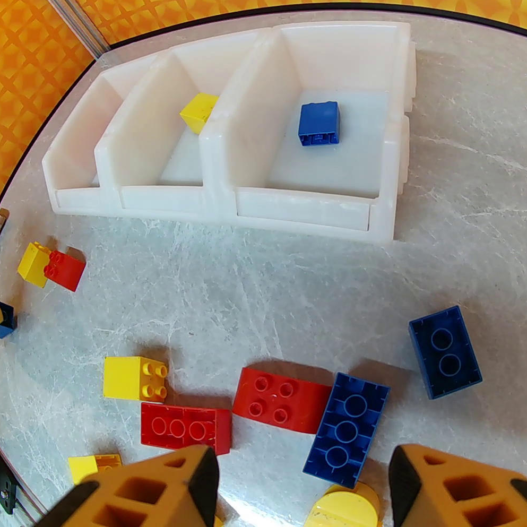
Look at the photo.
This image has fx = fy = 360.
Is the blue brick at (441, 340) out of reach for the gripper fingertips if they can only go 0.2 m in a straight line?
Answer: No
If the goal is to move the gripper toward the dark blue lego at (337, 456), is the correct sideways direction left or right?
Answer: Right
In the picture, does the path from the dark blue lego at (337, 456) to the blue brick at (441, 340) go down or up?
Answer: Up
